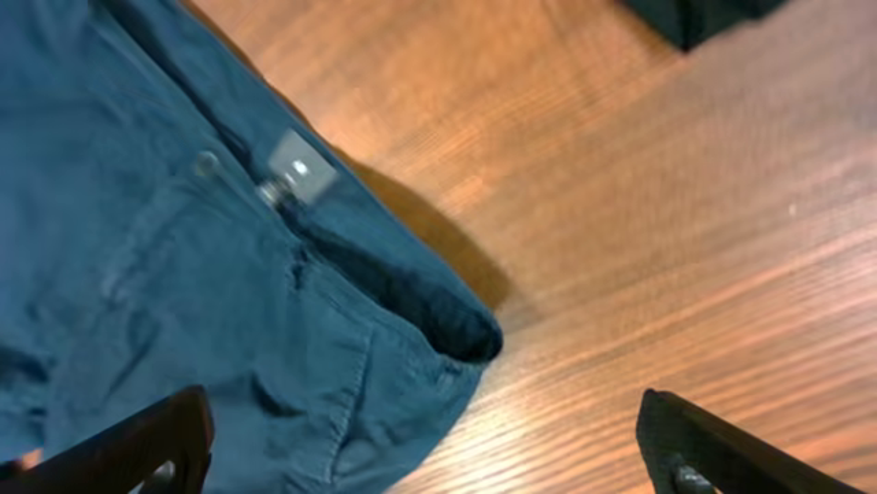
Input: Which side of the frame should the arm head for if it wants to touch the waistband button at <206, 163>: right or left?
Output: left
Input: If the camera were level and pointing due south, would the pale tag at <303, 168> be toward the east or west?
Output: east
Input: Measuring sideways from the waistband button at <206, 163>, which edge of the frame, left or right, could a ruler reach only in the longest distance?
Output: right
